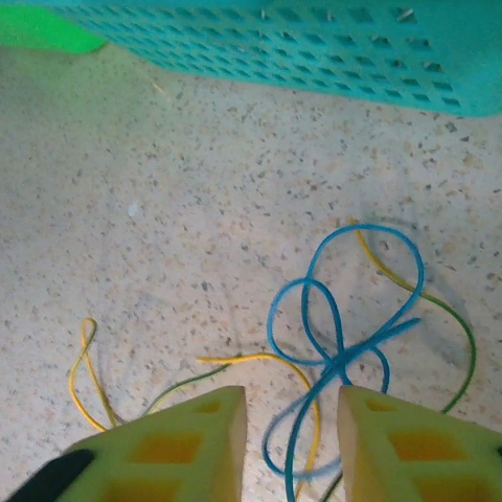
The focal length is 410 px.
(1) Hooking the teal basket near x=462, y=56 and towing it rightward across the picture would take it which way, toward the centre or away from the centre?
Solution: Away from the centre.
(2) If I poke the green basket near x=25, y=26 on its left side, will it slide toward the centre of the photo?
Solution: Yes.
